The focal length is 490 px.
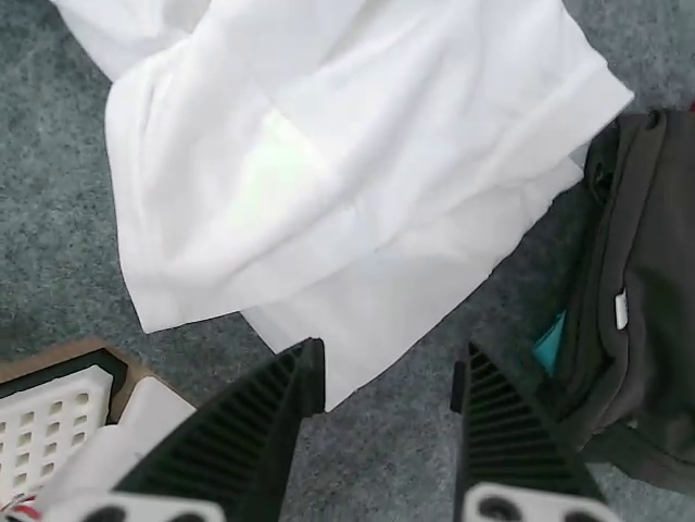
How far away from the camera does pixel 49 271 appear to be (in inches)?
7.85

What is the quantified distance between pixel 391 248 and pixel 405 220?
0.049 ft

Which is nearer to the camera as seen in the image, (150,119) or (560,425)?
(150,119)

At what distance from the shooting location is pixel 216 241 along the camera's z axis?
205mm

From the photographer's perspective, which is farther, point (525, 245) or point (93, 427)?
point (525, 245)

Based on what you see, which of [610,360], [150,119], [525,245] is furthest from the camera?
[525,245]

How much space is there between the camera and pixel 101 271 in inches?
8.02

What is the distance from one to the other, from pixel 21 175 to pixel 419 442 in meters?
0.217

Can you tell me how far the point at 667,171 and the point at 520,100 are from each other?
0.223 ft

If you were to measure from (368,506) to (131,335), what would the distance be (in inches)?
5.84

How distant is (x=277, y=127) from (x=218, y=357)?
4.13 inches

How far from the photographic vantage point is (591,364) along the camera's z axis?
21.7 cm

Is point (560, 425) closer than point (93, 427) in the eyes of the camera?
No

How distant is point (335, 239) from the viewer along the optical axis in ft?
0.732

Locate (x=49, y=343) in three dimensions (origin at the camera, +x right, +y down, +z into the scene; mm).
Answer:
(-129, 34, 205)

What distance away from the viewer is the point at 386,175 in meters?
0.217

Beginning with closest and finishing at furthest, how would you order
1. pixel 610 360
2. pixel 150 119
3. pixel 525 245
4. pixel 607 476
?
pixel 150 119, pixel 610 360, pixel 525 245, pixel 607 476

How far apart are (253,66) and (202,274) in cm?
8.7

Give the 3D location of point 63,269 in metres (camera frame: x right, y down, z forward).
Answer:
(-0.120, 0.003, 0.200)

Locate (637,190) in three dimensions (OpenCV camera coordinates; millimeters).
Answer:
(119, -30, 209)

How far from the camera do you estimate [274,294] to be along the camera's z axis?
0.221 metres

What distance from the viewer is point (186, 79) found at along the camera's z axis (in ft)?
0.615

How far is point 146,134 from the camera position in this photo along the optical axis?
0.624 feet
